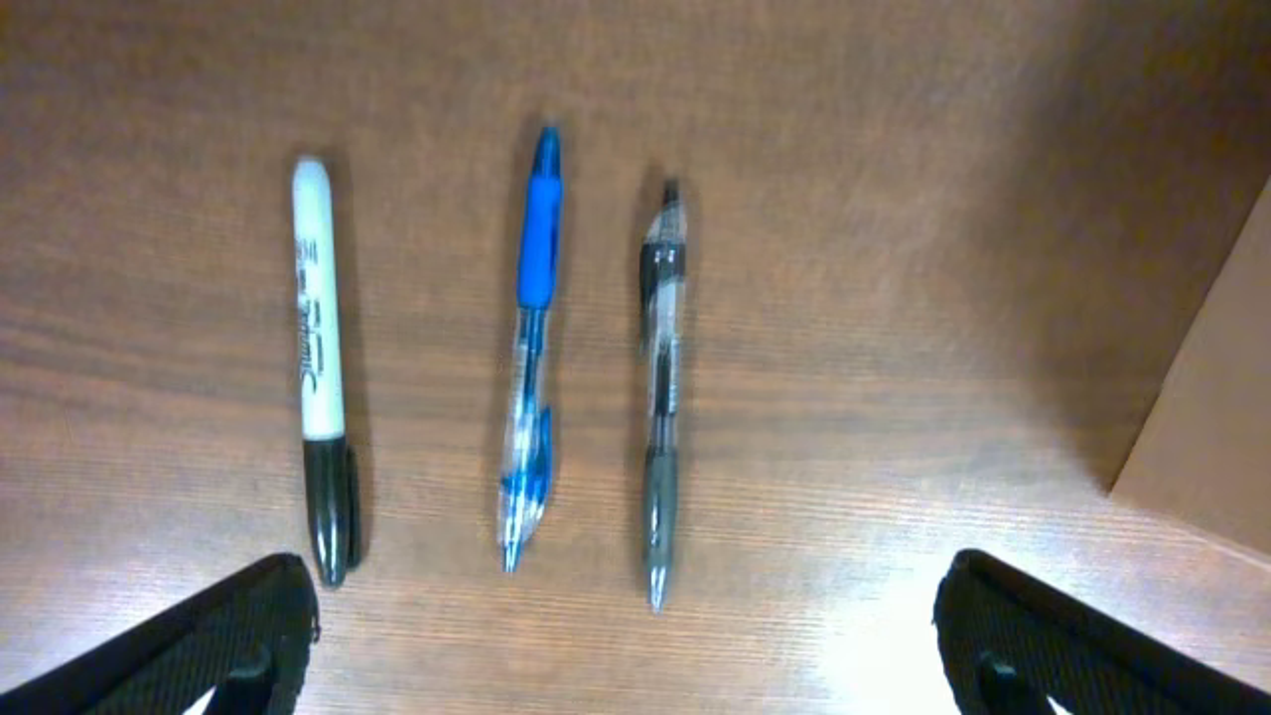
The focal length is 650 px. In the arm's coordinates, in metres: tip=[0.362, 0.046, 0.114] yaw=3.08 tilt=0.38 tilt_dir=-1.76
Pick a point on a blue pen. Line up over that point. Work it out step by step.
Blue pen: pixel (527, 437)
Spot straight below the gripper: (613, 430)
Offset right in the picture ≈ -0.028 m
Offset up in the picture ≈ -0.002 m
Picture right, in the arm's axes = (cos(yaw), sin(yaw)) = (cos(3.08), sin(3.08)) = (-0.998, 0.062)
Picture up, in the arm's axes = (-sin(yaw), cos(yaw)) = (-0.062, -0.998)
Move = offset right × picture right + offset up × picture up = -0.028 × (-0.998, 0.062) + (-0.002) × (-0.062, -0.998) = (0.028, 0.000) m
Goal = tip + move = (0.362, 0.046) + (0.028, 0.000) = (0.390, 0.046) m
Distance to move = √(0.028² + 0.000²) = 0.028 m
Lined up before the move (within 0.02 m)? 0.028 ≥ 0.02, so no
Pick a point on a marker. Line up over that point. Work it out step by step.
Marker: pixel (328, 455)
Spot straight below the gripper: (613, 430)
Offset right in the picture ≈ -0.090 m
Offset up in the picture ≈ -0.007 m
Picture right, in the arm's axes = (cos(yaw), sin(yaw)) = (cos(3.08), sin(3.08)) = (-0.998, 0.062)
Picture up, in the arm's axes = (-sin(yaw), cos(yaw)) = (-0.062, -0.998)
Move = offset right × picture right + offset up × picture up = -0.090 × (-0.998, 0.062) + (-0.007) × (-0.062, -0.998) = (0.090, 0.001) m
Goal = tip + move = (0.362, 0.046) + (0.090, 0.001) = (0.452, 0.047) m
Distance to move = √(0.090² + 0.001²) = 0.090 m
Lined up before the move (within 0.02 m)? 0.090 ≥ 0.02, so no
